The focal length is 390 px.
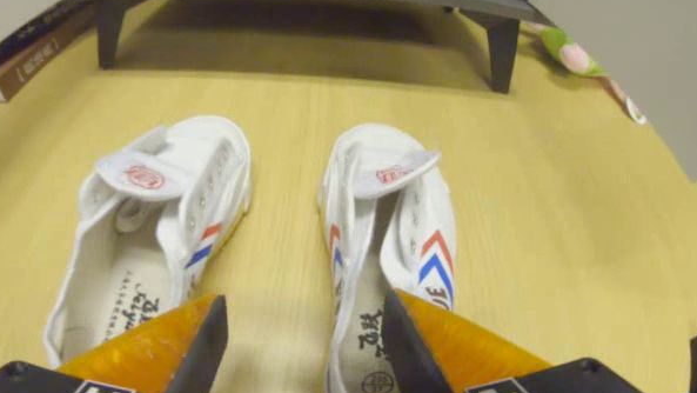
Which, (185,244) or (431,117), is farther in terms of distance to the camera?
(431,117)

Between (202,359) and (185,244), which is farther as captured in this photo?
(185,244)

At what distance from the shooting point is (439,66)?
42.4cm

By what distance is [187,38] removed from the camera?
1.371 ft

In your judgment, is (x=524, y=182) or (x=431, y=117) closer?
(x=524, y=182)

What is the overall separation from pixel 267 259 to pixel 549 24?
14.19 inches

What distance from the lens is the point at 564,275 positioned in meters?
0.25

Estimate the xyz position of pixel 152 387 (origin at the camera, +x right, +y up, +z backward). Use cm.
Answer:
(-5.0, -6.2, -8.0)

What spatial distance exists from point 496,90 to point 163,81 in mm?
379

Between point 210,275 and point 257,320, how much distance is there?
46 millimetres

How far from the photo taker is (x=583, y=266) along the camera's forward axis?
0.848 feet

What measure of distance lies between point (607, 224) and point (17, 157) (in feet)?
1.85

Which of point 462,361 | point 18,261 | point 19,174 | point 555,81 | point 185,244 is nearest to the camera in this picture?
point 462,361

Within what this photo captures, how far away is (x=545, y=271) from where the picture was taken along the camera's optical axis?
10.00 inches

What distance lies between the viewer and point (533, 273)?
252 mm

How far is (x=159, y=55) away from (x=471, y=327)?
45.1cm

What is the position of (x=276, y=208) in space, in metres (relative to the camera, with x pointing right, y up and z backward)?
(-0.051, -0.011, -0.267)

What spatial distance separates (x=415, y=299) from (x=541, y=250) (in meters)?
0.17

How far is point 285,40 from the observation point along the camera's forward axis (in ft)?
1.41

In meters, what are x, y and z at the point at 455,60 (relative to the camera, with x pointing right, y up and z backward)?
(0.143, 0.191, -0.440)

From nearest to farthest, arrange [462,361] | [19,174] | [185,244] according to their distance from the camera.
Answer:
[462,361]
[185,244]
[19,174]

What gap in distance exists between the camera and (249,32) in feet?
1.44

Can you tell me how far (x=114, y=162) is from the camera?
16.1 cm
